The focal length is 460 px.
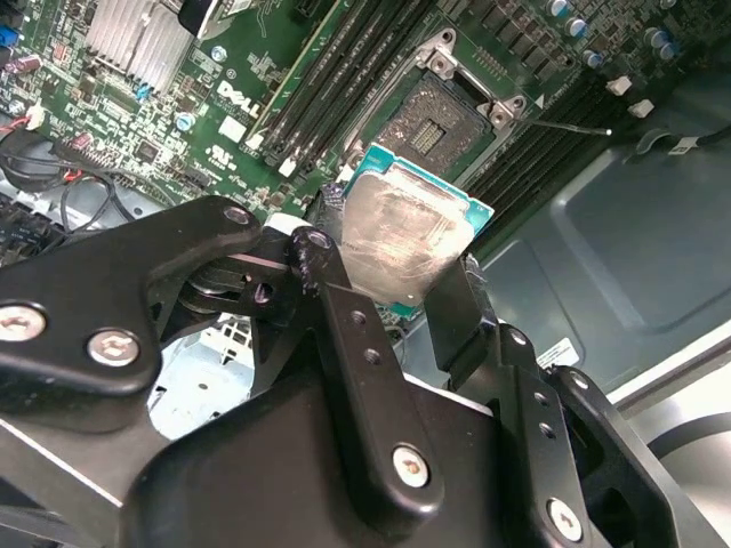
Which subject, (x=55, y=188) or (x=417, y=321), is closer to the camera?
(x=55, y=188)

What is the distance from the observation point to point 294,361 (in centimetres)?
9.5

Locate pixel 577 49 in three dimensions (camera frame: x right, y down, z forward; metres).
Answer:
(0.115, -0.120, 0.242)

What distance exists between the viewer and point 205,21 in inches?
7.00

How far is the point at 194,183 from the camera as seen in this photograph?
0.291m

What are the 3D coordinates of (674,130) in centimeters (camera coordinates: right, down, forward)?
(16.6, -7.5, 23.9)

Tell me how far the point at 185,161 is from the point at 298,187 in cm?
7.2

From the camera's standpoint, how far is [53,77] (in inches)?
10.03

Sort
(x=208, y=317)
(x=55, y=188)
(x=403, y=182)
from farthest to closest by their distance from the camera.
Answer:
1. (x=55, y=188)
2. (x=403, y=182)
3. (x=208, y=317)

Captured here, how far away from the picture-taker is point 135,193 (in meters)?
0.309

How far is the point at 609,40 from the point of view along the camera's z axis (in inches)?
9.40

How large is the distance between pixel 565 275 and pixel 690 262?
0.063 meters

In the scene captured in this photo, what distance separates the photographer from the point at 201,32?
181 mm

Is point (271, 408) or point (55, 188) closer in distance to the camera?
point (271, 408)

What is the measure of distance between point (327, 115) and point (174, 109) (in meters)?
0.090

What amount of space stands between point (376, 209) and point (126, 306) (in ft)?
0.277

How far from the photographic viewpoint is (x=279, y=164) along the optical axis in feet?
0.932

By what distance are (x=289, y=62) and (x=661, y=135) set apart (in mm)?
207

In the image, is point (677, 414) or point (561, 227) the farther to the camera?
point (677, 414)

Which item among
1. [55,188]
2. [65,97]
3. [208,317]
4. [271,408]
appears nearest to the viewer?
[271,408]

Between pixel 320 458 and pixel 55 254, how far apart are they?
5.1 centimetres

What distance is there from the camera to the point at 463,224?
141 mm

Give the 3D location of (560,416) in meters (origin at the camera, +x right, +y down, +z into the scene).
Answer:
(0.040, 0.029, 0.091)
